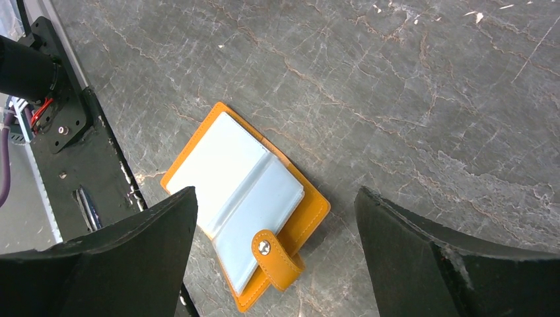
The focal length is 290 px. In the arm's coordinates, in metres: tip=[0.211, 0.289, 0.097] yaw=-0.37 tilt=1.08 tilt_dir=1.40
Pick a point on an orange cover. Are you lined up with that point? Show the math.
Orange cover: pixel (314, 207)
Spot straight below the gripper: (298, 194)
Gap right in the image: about 0.009 m
Gap up in the image: about -0.008 m
Image right, in the arm's axes = (cos(yaw), sin(yaw)) = (cos(-0.37), sin(-0.37)) = (0.932, -0.362)
Image up, in the arm's axes = (-sin(yaw), cos(yaw)) = (0.362, 0.932)
Move = gap right * image right + gap up * image up = 0.009 * (0.932, -0.362) + (-0.008) * (0.362, 0.932) = (0.005, -0.011) m
Target = tip + move = (0.211, 0.289) + (0.005, -0.011) = (0.216, 0.278) m
Distance to move = sqrt(0.005^2 + (-0.011)^2) = 0.012 m
Lined up (within 0.02 m)? 0.012 < 0.02, so yes
